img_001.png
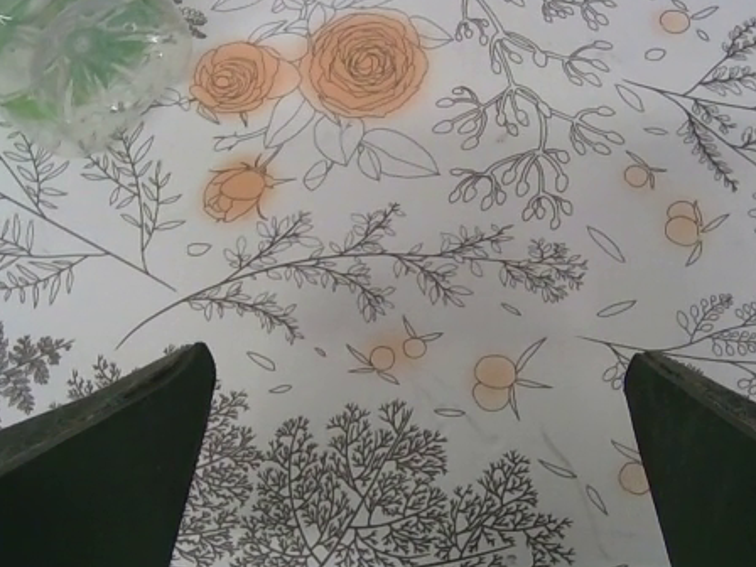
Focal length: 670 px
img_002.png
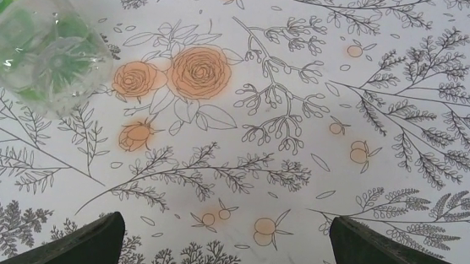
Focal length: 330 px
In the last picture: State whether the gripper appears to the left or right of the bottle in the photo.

Right

